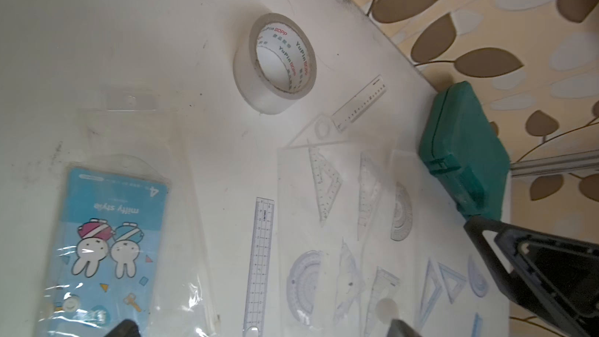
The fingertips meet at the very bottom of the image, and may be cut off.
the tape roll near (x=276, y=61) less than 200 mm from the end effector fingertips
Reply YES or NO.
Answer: NO
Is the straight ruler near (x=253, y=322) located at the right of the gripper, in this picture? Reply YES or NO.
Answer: NO
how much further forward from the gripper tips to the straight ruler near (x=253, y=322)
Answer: around 13.1 cm
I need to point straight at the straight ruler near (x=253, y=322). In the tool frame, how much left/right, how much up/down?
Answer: left 1.1 cm; down 16.8 cm
